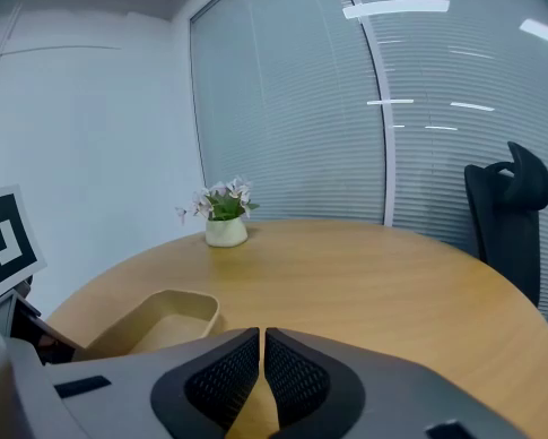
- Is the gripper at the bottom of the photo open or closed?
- Closed, or very nearly
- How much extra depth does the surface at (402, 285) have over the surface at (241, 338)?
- That's about 5.9 inches.
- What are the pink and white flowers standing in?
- The flowers are in a white pot.
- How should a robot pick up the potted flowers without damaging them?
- Grip the pot gently by its sides and keep it upright, without squeezing the petals or leaves.
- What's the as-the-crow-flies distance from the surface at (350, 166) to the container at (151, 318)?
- ~29.7 inches
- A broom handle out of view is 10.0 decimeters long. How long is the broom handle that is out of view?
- 10.0 decimeters
